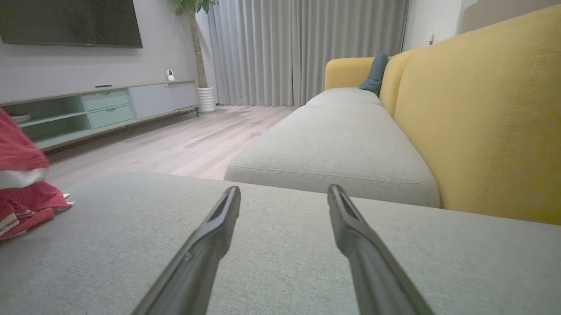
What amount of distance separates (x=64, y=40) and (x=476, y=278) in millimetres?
2839

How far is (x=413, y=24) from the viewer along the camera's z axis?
2.359 m

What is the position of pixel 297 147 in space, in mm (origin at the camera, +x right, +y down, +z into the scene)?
(48, -81, 625)

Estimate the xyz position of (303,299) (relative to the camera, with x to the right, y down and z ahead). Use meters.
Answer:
(0.020, 0.108, 0.186)

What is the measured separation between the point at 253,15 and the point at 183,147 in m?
2.708

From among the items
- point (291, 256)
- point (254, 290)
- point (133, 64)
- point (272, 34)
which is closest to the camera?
point (254, 290)

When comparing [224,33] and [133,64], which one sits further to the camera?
[224,33]

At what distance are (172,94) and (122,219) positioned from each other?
8.901 ft

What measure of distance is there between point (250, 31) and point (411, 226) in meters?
3.970

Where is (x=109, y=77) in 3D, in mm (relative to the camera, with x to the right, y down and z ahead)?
(-1794, -1030, 2202)

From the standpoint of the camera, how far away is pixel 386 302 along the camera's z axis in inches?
2.19

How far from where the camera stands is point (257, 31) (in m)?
3.372

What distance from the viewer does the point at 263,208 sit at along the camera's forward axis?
0.327m

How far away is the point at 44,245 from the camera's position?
0.268m

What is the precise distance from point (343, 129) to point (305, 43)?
10.179 feet

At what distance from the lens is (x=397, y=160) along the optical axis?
21.43 inches

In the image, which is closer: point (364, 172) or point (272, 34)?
point (364, 172)

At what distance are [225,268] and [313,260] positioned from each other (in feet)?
0.298

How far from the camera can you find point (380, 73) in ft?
6.501

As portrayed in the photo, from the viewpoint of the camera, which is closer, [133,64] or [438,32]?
[438,32]

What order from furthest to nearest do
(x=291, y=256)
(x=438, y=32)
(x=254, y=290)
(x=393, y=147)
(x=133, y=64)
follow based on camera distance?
(x=133, y=64) → (x=438, y=32) → (x=393, y=147) → (x=291, y=256) → (x=254, y=290)

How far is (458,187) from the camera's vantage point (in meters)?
0.454

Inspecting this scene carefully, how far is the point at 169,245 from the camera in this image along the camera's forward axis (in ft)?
0.843
